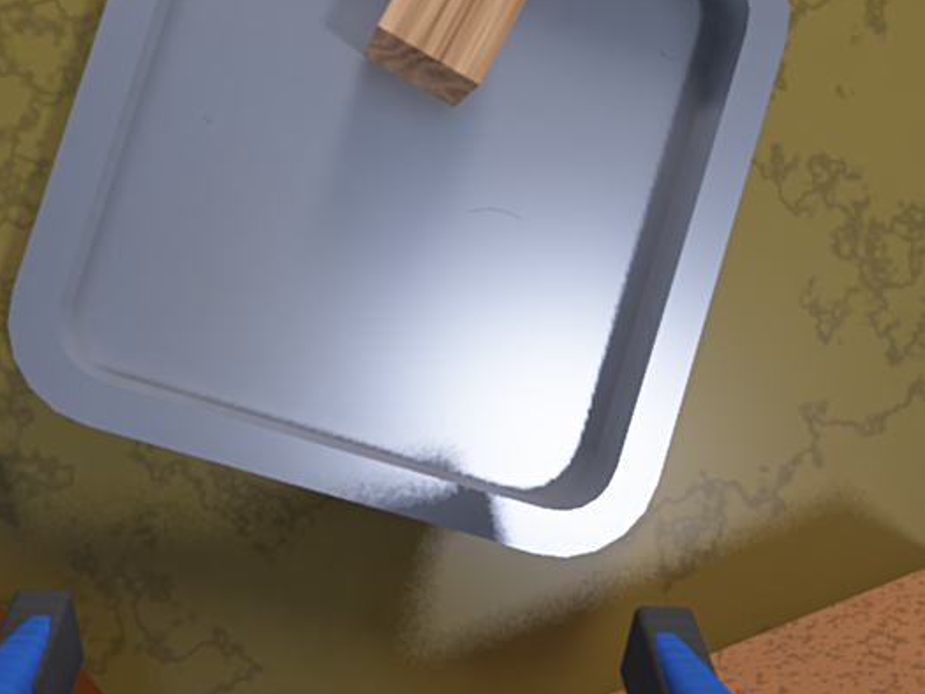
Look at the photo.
In the wrist camera image, does the gripper need to move up or down to point straight at the cube at 448,18? up
In the wrist camera image, does the gripper need to move up or down to point straight at the tray at 388,215? up
In the wrist camera image, does the gripper need to move up or down to point straight at the spot at 358,43? up
